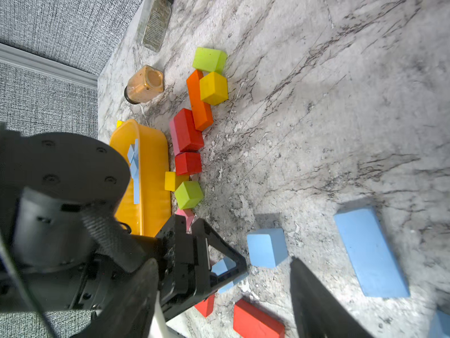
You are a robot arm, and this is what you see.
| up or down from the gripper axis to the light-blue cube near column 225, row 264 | down |
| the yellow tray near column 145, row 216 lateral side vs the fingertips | left |
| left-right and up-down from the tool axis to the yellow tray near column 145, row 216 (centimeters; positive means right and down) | (-13.0, 12.1) |
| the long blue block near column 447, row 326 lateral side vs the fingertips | right |
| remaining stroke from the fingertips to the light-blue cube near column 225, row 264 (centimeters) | 9.3 |
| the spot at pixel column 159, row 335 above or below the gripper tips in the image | below |
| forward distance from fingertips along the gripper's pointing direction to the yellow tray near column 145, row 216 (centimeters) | 17.6 |
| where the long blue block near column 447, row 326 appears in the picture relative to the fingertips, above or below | below |
